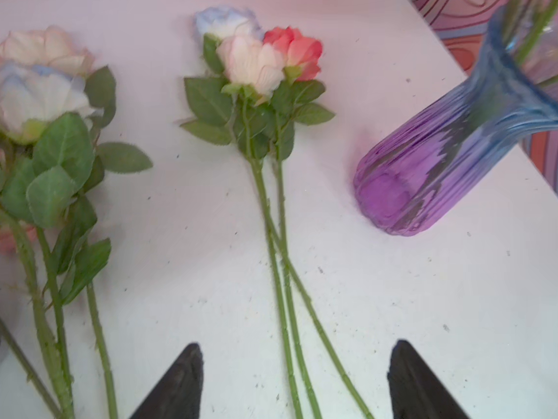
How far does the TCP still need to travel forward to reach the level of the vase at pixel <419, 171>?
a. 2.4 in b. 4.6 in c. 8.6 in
c
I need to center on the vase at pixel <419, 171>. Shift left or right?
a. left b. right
b
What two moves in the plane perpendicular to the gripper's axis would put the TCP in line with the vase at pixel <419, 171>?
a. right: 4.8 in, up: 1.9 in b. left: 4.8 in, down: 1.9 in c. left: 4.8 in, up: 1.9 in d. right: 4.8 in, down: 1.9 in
d
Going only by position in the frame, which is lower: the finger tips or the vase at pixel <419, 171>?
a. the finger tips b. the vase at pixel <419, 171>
a
